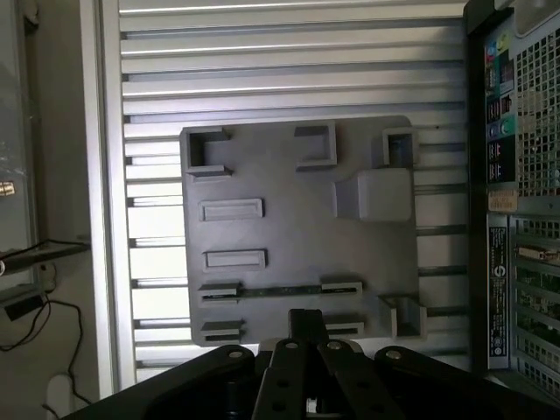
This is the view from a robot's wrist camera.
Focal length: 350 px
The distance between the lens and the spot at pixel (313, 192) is 32 centimetres.
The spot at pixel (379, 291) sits 32 centimetres from the camera.
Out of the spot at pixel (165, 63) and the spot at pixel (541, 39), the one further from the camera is the spot at pixel (165, 63).
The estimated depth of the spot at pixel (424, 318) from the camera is 29 centimetres.
